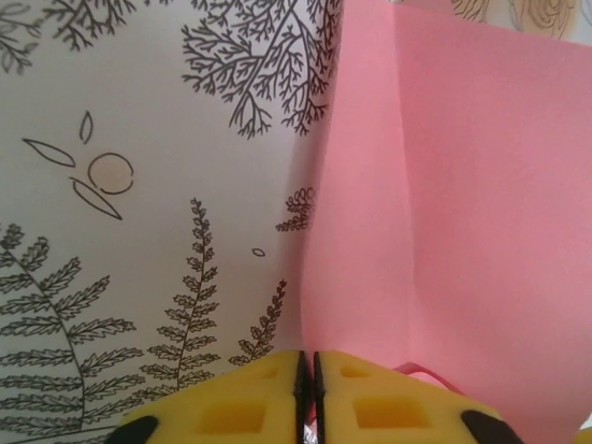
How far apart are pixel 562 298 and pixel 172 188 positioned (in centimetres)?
9.2

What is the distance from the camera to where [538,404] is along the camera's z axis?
0.353 ft

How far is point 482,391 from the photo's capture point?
4.52 inches

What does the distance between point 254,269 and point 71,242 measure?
0.118 feet

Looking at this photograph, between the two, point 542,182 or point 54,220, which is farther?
point 542,182

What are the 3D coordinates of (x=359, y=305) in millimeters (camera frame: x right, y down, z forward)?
(16, 21, 107)

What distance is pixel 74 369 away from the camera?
0.078 metres

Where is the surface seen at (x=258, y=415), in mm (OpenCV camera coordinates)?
(-6, 33, 71)

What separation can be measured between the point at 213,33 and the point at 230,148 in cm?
2.1

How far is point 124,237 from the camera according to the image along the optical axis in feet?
0.252

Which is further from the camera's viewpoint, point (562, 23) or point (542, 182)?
point (562, 23)

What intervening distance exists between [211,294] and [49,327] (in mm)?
29

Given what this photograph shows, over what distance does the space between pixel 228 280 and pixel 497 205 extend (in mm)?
65

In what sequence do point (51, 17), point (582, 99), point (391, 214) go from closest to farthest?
point (51, 17) < point (582, 99) < point (391, 214)

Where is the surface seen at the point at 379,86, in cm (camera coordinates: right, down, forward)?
(1.9, -3.1, 9.5)

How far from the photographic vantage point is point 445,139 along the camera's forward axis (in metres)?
0.097

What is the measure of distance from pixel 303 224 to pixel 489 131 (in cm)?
4.7

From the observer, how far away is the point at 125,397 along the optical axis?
0.278ft

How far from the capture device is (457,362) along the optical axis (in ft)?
0.382

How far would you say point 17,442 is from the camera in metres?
0.077

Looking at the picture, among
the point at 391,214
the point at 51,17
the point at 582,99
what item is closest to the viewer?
the point at 51,17

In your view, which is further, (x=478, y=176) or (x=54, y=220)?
(x=478, y=176)

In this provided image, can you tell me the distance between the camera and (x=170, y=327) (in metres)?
0.086
